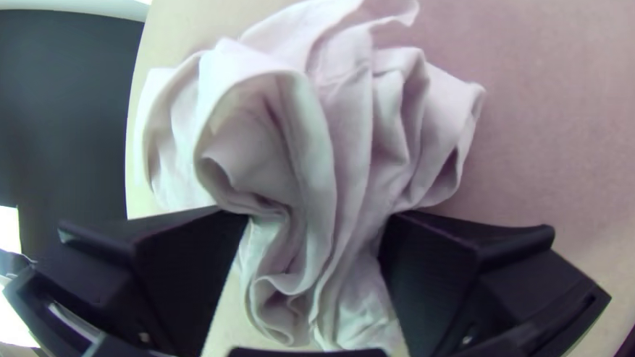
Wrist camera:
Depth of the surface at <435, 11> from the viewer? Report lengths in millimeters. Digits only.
82
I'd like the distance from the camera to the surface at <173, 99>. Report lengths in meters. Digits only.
0.136
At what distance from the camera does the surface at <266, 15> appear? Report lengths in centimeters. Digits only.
14.3
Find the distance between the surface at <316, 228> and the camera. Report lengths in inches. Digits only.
3.5
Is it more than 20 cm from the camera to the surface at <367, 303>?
Nope
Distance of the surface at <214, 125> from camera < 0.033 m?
Nope
